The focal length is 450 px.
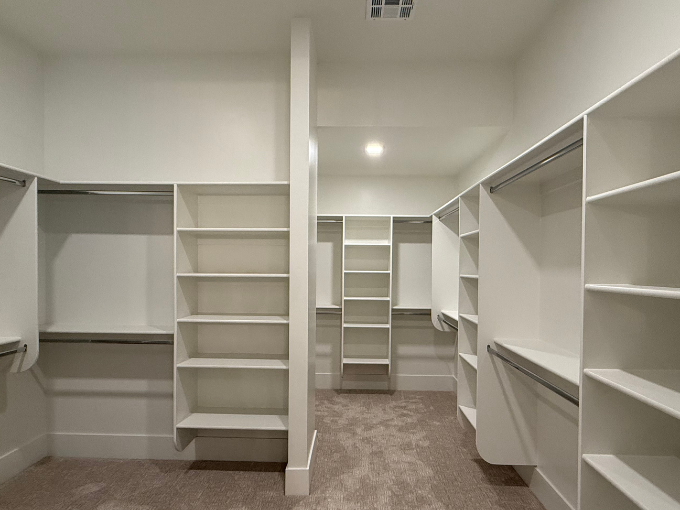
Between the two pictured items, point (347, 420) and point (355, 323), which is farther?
point (355, 323)

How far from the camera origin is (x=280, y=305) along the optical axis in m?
3.38

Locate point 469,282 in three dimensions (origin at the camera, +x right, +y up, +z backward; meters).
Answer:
(0.94, -0.21, -3.25)

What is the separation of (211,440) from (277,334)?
3.05 feet

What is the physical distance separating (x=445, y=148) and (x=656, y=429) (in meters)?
3.09

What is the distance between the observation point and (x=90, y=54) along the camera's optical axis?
11.1 feet

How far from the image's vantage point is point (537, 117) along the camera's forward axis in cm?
295

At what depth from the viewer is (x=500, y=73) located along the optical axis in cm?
341

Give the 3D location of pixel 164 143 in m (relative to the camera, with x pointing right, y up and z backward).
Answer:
(-1.30, 0.82, -3.37)

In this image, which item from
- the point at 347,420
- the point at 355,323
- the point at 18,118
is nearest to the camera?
the point at 18,118

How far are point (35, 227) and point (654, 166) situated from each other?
3269 millimetres

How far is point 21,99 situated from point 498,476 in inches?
167

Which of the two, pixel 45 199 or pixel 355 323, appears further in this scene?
pixel 355 323

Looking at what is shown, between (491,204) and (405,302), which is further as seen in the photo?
(405,302)

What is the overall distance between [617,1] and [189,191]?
8.68 ft

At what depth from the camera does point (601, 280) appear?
153 cm

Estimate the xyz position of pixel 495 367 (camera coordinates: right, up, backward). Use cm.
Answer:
(94, -69, -268)

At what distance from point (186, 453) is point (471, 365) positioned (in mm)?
2186

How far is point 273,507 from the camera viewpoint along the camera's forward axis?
264 cm

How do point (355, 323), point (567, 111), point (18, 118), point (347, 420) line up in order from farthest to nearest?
point (355, 323) → point (347, 420) → point (18, 118) → point (567, 111)

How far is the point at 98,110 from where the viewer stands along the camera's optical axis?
3.40 m

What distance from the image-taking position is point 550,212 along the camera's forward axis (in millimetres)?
2612

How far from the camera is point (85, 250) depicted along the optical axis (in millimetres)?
3425
